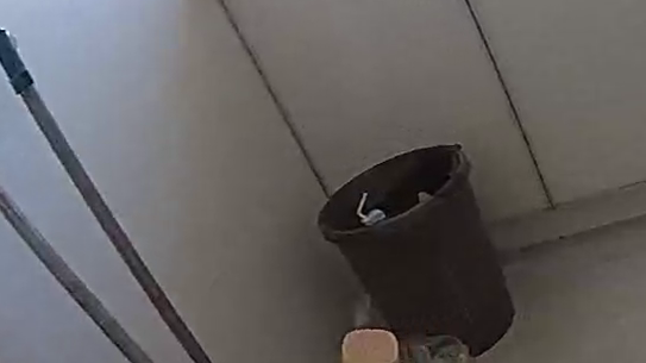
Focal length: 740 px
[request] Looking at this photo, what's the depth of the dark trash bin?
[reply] Somewhere near 1102mm.
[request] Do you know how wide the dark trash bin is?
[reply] 215mm, roughly.
